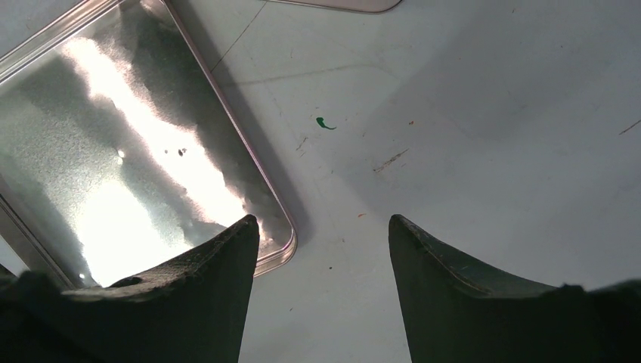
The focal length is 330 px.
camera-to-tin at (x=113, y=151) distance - 8.2 in.
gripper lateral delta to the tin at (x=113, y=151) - 5.3 in left.
